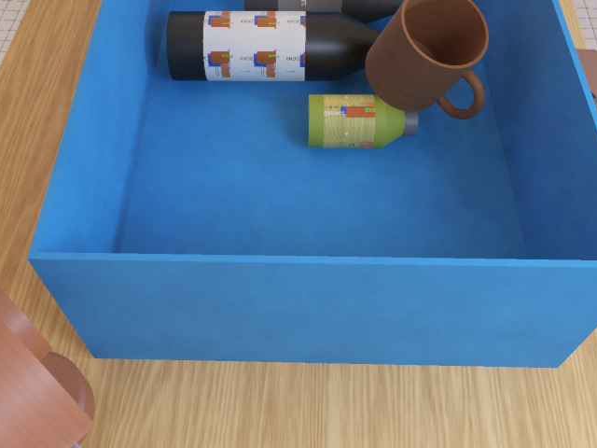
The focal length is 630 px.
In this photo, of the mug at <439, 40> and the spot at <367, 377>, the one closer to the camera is the spot at <367, 377>.
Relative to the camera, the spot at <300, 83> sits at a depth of 73.1cm.
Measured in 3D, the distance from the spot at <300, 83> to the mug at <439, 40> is 16.5cm.
